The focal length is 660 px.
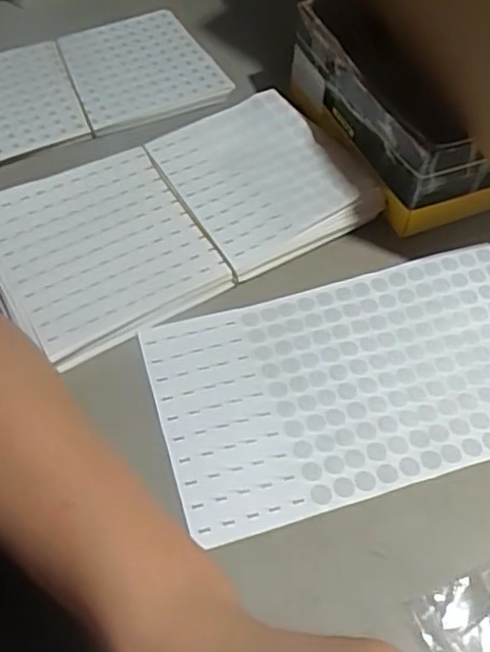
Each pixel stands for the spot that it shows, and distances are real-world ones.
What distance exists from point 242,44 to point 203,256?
0.289m

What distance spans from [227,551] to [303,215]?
0.661 ft

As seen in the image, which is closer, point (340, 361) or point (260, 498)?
point (260, 498)

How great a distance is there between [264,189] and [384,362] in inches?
5.43

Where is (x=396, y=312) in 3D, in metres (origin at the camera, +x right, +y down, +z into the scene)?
(0.089, -0.008, 0.391)

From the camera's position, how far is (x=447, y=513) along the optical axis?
0.322 m

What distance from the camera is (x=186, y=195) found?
0.429 m

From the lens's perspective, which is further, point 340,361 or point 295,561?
point 340,361

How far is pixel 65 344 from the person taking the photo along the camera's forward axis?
35.9 centimetres

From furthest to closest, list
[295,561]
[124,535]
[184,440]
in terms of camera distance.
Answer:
[184,440]
[295,561]
[124,535]

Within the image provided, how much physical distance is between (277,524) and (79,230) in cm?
21.5

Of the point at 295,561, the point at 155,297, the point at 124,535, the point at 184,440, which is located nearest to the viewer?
the point at 124,535

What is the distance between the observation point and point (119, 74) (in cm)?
61.5

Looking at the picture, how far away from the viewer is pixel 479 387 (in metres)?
0.363

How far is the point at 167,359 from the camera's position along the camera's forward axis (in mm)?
372

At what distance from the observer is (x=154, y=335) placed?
0.379 metres

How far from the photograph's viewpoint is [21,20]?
2.173ft

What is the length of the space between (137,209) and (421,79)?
23.3 cm

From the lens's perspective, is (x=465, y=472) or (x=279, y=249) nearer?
(x=465, y=472)

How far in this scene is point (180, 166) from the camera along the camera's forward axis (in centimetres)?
44.8

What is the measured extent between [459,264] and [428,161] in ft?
0.231

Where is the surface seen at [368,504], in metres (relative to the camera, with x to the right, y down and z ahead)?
(0.059, 0.085, 0.324)

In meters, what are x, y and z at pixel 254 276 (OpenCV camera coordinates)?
(0.006, -0.030, 0.396)
